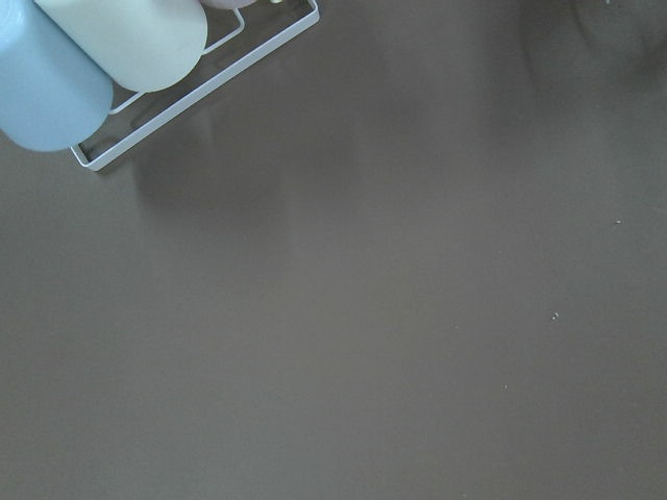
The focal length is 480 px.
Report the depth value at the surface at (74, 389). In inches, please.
14.9
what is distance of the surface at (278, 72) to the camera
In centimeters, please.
38.8
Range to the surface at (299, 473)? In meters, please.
0.360
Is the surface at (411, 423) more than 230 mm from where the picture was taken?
yes
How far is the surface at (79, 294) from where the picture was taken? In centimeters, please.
38.5
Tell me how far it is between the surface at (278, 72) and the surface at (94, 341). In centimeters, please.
25.8
